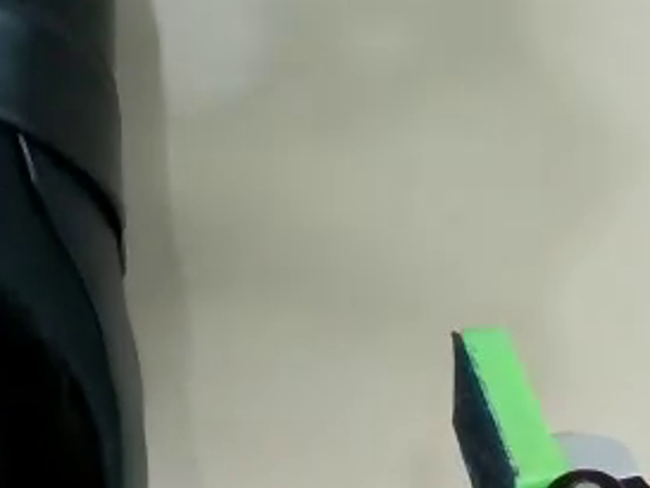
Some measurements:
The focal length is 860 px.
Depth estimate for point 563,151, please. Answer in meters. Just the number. 0.227
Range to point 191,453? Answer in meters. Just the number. 0.245
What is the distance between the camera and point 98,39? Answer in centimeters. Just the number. 15.3
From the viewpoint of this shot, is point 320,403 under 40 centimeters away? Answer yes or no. yes
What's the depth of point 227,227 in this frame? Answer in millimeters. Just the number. 222
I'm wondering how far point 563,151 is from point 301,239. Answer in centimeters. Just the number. 7.4
